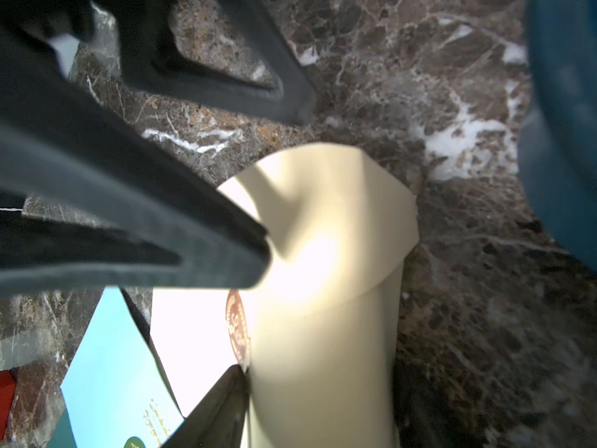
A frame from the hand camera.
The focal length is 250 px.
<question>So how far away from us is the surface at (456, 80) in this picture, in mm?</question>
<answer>98 mm</answer>
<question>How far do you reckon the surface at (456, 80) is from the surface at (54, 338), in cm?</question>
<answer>36.1 cm</answer>
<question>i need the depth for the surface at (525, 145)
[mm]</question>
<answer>81 mm</answer>
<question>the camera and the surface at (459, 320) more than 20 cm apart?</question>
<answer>No</answer>
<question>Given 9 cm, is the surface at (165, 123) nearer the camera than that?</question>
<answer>No</answer>
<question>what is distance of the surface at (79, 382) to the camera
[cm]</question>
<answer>21.5 cm</answer>
